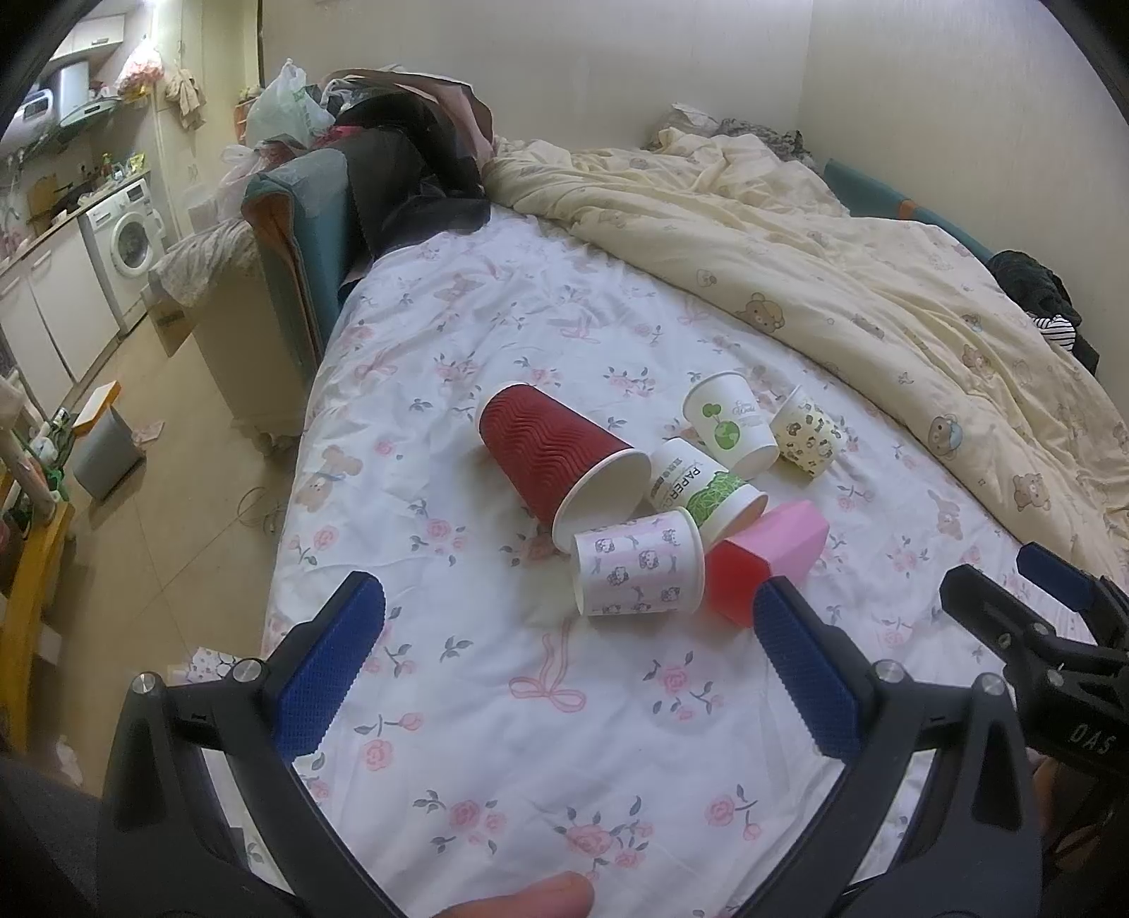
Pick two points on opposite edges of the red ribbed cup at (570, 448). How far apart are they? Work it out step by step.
Real size ≈ 7.0 cm
Edges: (516, 489), (600, 427)
Size in pixels = √((600 - 516)² + (489 - 427)²) = 104 px
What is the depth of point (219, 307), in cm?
55.9
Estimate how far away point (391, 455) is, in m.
0.337
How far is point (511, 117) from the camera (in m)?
1.111
